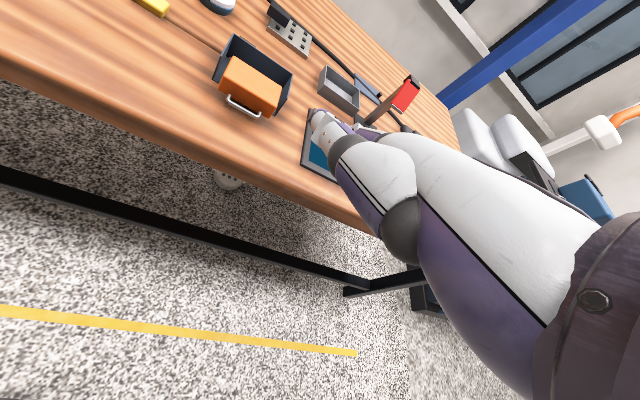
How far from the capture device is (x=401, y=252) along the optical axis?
0.265ft

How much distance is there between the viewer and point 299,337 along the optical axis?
3.875ft

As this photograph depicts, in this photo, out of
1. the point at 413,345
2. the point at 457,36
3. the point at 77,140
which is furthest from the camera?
the point at 457,36

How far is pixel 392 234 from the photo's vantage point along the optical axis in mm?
81

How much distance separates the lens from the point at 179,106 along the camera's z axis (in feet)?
1.390

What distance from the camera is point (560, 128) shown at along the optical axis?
3.789 metres

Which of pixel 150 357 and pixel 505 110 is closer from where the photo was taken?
pixel 150 357

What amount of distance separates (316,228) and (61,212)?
1.099 meters

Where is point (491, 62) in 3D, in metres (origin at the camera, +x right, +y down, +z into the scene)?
(1.676, -1.344, 2.444)

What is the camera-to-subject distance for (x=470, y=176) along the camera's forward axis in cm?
7.1

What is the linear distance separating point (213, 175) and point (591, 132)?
339.0 cm

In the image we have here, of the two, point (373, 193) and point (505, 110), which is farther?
point (505, 110)

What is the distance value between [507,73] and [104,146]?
4025 mm

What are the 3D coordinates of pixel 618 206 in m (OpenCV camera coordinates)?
(3.663, 0.080, 3.069)

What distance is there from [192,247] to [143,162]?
0.432m

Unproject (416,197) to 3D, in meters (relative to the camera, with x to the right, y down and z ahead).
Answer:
(0.032, -0.001, 0.083)

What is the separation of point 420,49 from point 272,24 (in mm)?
3004

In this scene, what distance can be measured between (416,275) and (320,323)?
1.798ft

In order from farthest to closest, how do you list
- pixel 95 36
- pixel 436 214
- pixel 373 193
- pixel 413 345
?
pixel 413 345
pixel 95 36
pixel 373 193
pixel 436 214

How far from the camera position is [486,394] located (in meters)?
1.819

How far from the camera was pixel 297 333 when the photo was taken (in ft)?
3.883

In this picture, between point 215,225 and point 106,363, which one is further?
point 215,225

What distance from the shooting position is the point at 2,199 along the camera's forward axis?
0.799m
